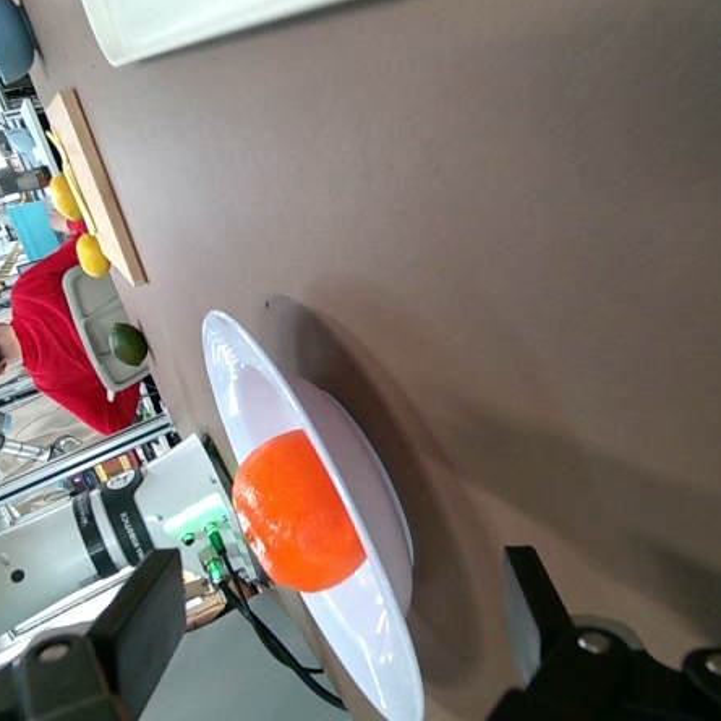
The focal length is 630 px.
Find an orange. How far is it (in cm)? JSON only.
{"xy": [292, 514], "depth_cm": 27.0}
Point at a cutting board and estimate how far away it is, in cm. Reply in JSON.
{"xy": [106, 219], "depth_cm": 79.2}
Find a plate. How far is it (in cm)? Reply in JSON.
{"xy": [360, 614], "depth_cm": 32.7}
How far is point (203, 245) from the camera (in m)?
0.432
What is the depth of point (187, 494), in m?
0.801
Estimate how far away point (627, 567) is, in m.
0.153
